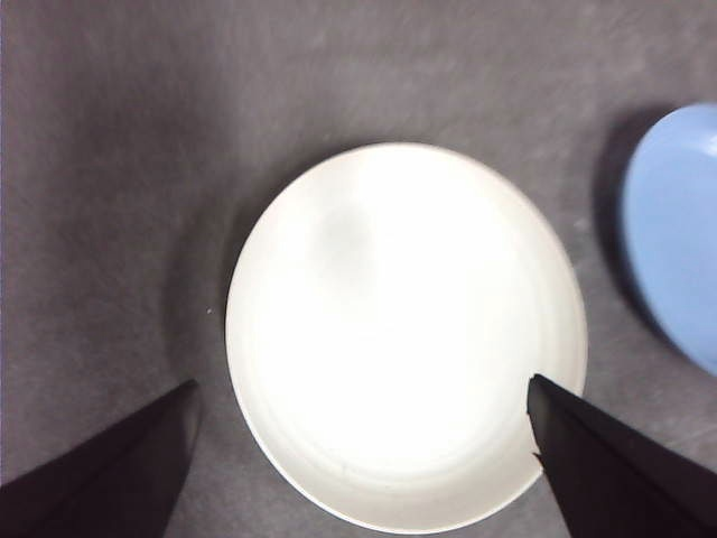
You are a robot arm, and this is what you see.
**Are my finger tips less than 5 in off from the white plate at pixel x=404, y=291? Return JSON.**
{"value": false}

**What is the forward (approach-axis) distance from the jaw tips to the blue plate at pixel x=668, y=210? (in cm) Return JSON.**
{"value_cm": 25.2}

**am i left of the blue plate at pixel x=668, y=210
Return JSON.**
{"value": true}

